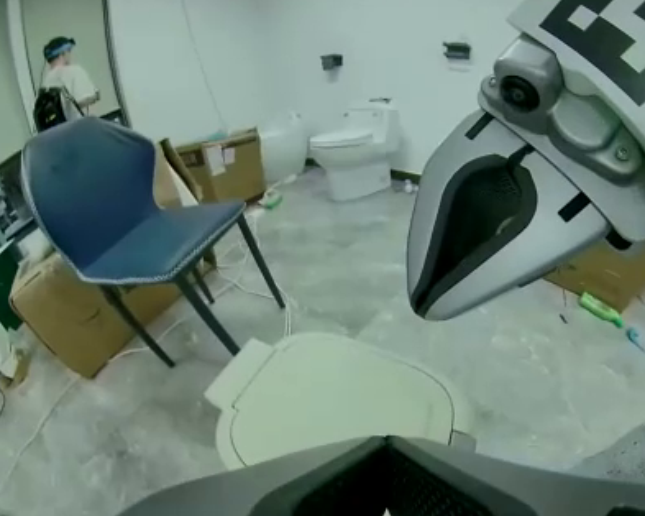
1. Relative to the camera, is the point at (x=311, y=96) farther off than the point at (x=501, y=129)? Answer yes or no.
yes
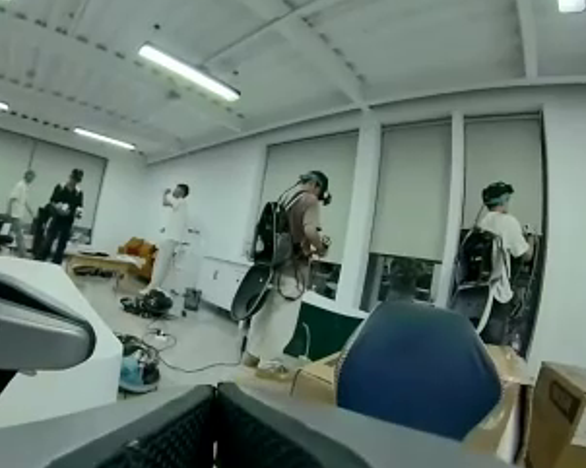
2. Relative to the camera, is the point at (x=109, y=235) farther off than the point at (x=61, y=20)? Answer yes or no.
yes
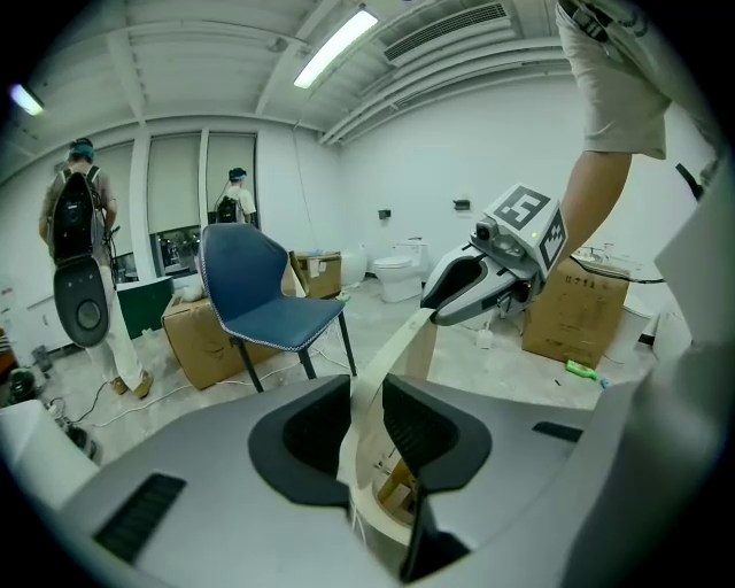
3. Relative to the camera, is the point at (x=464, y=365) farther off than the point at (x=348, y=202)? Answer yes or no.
no
